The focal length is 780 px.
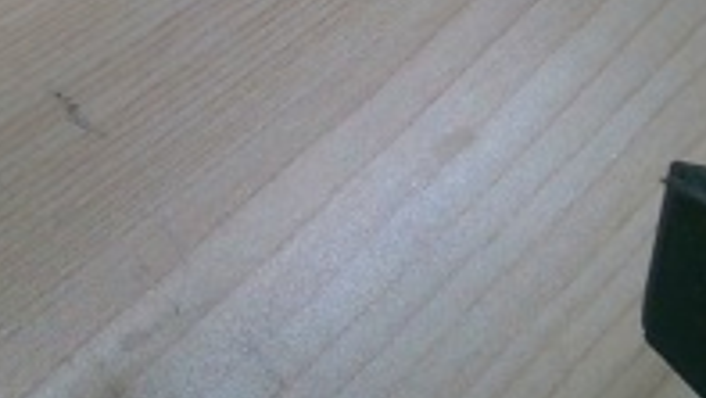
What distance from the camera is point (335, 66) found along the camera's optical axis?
16.8 cm

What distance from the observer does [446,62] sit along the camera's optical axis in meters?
0.170

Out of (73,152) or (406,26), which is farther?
(406,26)

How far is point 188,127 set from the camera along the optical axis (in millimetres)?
158

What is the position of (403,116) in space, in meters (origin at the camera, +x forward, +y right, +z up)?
(0.163, 0.010, 0.017)

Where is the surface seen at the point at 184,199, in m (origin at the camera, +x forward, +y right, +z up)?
(0.151, -0.033, 0.000)

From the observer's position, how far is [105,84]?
0.160 m

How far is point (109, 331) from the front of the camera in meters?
0.138

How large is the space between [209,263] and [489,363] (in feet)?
0.173

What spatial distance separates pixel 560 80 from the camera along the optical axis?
6.73 inches

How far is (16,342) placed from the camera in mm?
135

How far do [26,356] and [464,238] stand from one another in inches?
3.30

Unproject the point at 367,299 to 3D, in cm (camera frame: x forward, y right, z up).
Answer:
(14.6, 0.2, -1.8)

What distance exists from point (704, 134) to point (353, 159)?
0.231 ft

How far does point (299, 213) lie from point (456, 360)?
0.128 feet

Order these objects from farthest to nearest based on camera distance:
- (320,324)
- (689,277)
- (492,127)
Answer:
(492,127) > (320,324) > (689,277)

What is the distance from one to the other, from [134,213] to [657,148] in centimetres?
10.4

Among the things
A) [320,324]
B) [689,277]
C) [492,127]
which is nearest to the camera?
[689,277]

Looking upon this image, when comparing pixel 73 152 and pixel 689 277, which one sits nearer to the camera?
pixel 689 277

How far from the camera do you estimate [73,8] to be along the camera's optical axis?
16.8 cm

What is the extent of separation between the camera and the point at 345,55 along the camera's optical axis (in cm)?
16.9

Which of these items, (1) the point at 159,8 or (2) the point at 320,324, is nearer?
(2) the point at 320,324

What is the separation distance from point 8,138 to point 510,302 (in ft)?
0.341
